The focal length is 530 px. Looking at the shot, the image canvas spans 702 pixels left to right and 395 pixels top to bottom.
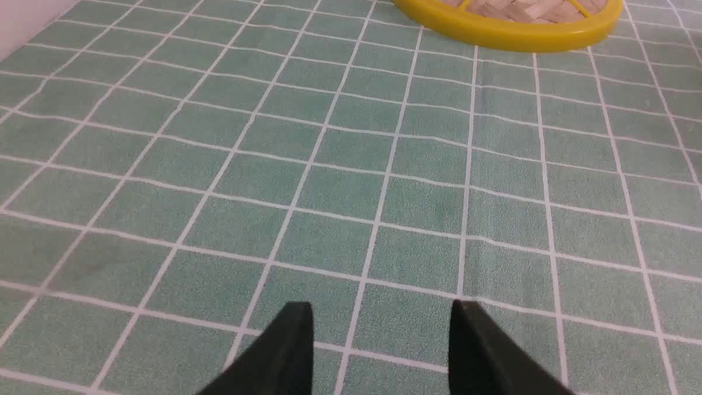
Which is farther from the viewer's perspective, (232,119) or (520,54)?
(520,54)

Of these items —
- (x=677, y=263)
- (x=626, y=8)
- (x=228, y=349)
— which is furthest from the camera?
(x=626, y=8)

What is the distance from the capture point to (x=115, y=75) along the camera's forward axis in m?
0.38

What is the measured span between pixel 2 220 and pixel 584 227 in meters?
0.32

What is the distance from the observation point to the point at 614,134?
1.216 ft

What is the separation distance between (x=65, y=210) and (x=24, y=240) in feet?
0.08

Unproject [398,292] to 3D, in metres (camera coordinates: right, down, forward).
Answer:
(0.023, 0.047, 0.262)

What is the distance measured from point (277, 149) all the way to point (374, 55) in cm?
14.1

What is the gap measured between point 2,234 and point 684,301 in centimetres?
35.1

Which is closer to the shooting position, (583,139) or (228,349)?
(228,349)

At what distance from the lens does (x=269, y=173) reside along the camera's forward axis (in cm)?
31.7

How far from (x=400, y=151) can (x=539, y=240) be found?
103 millimetres

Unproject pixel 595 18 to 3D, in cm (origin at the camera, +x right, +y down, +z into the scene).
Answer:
(21.3, -15.6, 45.8)

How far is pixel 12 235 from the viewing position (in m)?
0.27

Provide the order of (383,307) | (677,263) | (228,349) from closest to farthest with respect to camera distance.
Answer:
(228,349) → (383,307) → (677,263)

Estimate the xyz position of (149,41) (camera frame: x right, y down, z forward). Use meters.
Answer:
(-0.156, -0.121, 0.416)

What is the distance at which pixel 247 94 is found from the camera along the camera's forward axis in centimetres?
37.4

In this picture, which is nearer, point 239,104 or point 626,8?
point 239,104

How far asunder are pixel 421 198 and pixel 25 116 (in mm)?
254

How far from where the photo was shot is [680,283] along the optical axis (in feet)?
0.91

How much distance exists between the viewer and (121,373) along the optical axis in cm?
22.3

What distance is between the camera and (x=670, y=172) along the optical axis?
1.131ft

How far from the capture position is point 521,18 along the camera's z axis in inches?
17.59
